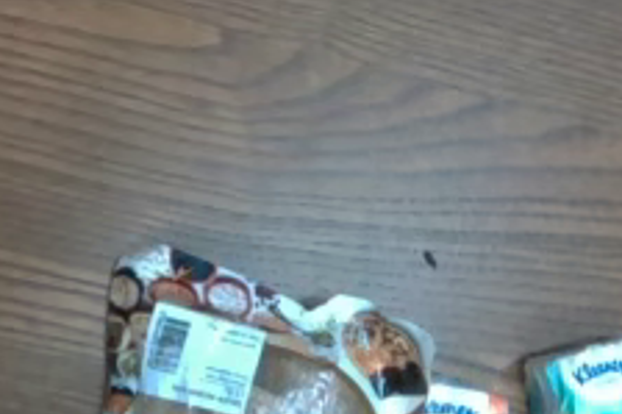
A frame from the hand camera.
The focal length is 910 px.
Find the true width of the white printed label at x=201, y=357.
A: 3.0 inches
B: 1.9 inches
B

